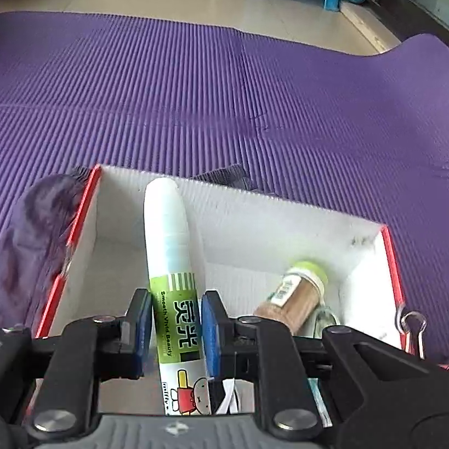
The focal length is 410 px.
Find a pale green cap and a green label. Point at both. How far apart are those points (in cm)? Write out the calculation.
Pale green cap: at (313, 270), depth ≈ 39.1 cm
Green label: at (174, 280), depth ≈ 14.4 cm
Difference across the image ≈ 14.4 cm
Depth difference = 39.1 − 14.4 = 24.7 cm
Total distance = √(difference across the image² + depth difference²) = √(14.4² + 24.7²) = 28.6 cm
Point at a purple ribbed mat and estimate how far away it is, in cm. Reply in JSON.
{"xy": [180, 83], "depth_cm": 72.2}
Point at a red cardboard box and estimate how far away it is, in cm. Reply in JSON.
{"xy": [390, 258], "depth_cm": 33.9}
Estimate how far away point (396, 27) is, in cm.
112.2
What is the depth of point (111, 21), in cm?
89.6
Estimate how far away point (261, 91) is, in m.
0.743
